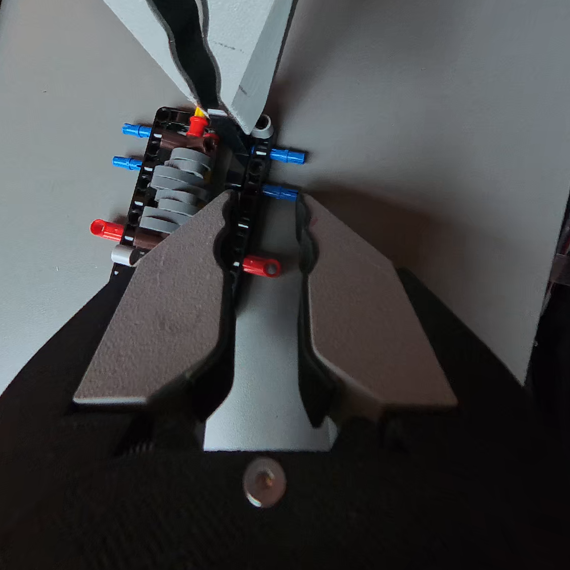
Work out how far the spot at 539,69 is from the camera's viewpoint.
Around 0.137m

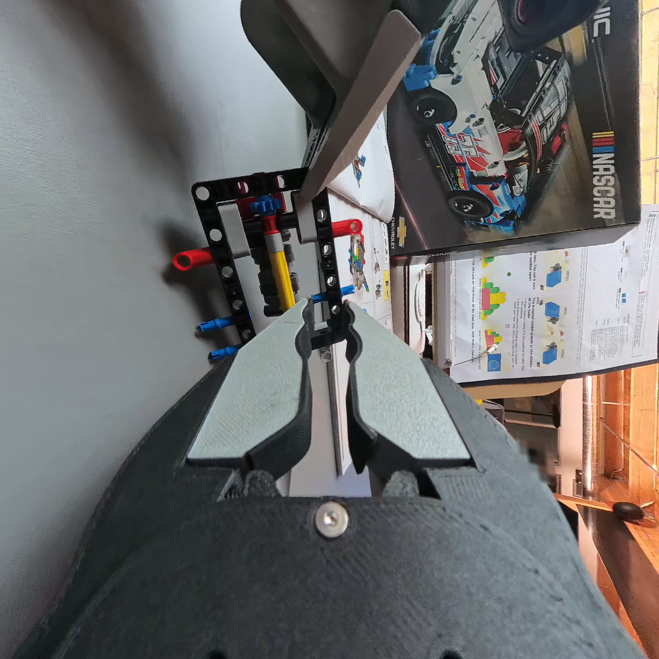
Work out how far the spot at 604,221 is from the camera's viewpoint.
Around 0.289m

